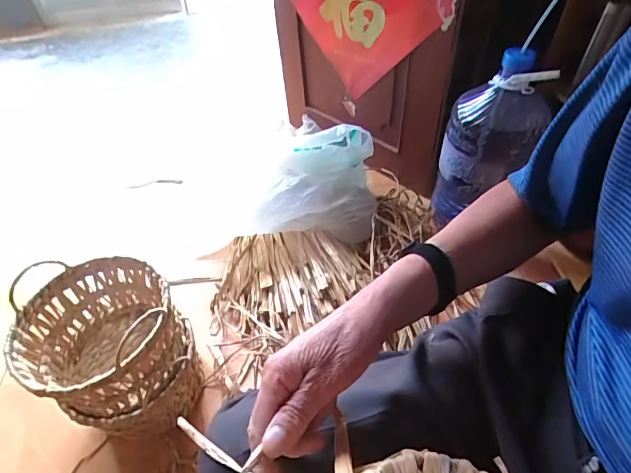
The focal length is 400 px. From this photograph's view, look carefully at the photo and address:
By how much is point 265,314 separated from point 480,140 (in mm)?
647

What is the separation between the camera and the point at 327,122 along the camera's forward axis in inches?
56.12

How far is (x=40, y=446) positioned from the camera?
81.0 cm

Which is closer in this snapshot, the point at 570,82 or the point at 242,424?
the point at 242,424

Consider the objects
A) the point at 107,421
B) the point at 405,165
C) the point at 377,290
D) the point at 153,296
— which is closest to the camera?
the point at 377,290

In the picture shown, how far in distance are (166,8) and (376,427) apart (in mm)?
2672

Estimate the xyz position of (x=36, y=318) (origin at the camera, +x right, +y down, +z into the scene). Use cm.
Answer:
(-49.9, 14.7, 71.4)

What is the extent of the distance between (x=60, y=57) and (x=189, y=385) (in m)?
2.02

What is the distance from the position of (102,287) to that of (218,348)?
283 millimetres

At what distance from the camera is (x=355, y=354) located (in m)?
0.31

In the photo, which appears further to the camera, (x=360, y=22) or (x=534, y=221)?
(x=360, y=22)

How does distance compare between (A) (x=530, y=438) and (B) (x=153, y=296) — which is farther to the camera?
(B) (x=153, y=296)

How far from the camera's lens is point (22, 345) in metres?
0.68

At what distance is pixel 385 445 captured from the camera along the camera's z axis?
0.38m

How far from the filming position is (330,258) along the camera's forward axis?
993 mm

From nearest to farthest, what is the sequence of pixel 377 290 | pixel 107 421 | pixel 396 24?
pixel 377 290, pixel 107 421, pixel 396 24

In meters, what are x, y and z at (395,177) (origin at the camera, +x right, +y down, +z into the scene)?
(0.262, -0.193, 1.300)

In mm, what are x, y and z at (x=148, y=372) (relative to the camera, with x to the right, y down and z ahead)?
(-285, 232, 680)

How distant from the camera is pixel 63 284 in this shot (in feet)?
2.47

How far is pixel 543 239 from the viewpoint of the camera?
407 mm

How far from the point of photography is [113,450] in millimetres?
796

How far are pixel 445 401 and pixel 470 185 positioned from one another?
0.67 m

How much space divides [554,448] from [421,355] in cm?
14.1
